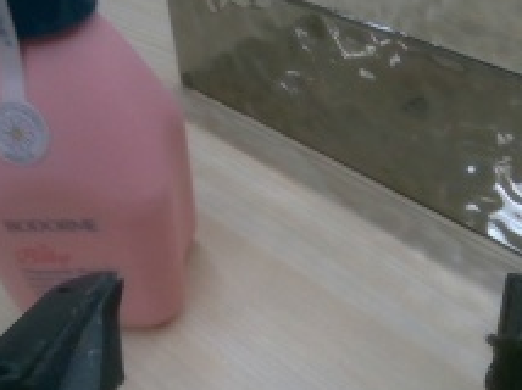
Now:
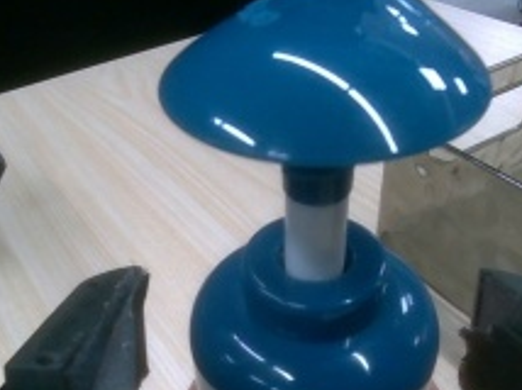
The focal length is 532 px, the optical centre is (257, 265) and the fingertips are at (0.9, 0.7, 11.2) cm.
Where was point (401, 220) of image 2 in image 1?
[201, 58]
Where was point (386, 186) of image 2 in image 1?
[175, 27]
